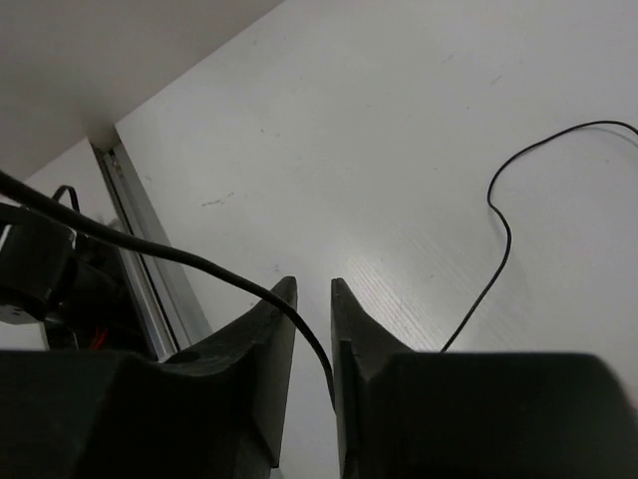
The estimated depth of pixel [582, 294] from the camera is 0.28 meters.
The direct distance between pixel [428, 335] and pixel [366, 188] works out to 0.16 meters.
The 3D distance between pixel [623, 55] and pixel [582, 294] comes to 0.25 meters.
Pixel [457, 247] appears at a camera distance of 0.33 meters.
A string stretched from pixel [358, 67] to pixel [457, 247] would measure 0.27 meters.
